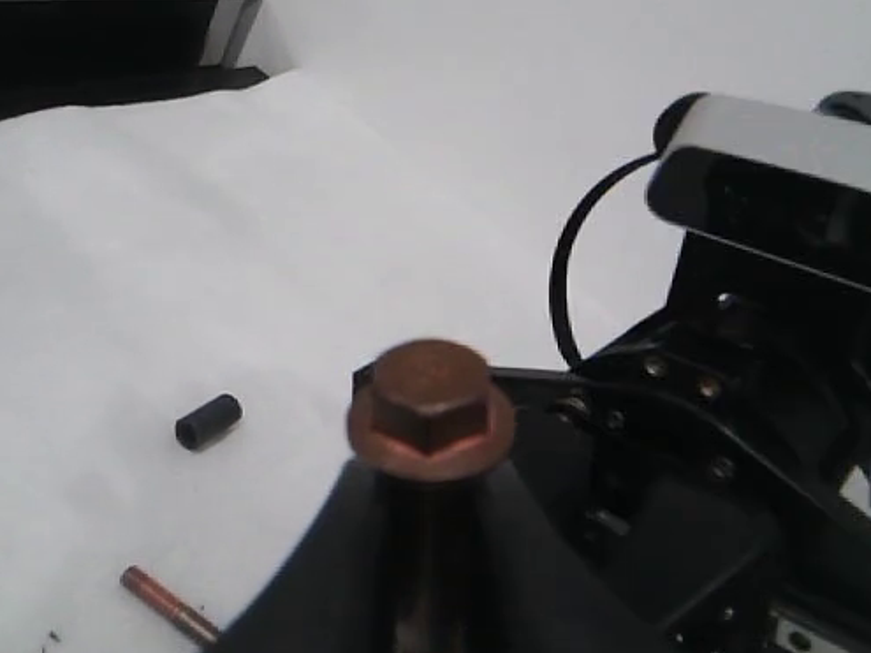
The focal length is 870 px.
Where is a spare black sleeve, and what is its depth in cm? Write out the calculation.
Position in the image: (208, 419)
Edges: (179, 443), (239, 403)
Span in the image = sqrt((239 - 179)^2 + (443 - 403)^2) = 72 px
Actual span: about 3.8 cm
Depth = focal length * actual span / span in the image = 870 * 3.8 / 72 = 45.9 cm
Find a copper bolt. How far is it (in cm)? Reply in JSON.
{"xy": [431, 412], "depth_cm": 8.8}
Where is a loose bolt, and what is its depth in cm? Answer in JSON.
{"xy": [171, 601], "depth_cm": 36.4}
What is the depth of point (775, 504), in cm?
17.9
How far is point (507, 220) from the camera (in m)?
0.805
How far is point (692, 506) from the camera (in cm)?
17.5
